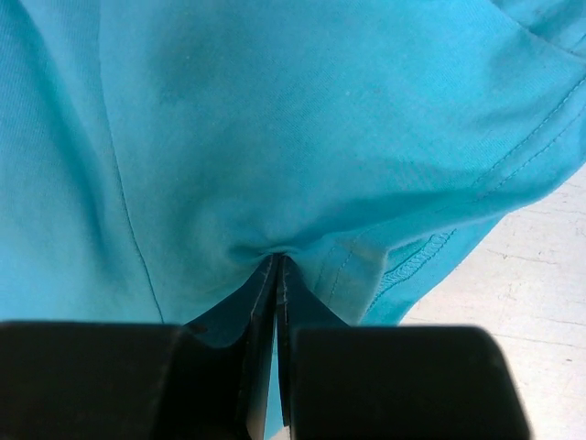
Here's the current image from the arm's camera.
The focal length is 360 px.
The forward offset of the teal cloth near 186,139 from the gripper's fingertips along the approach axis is 0.023 m.
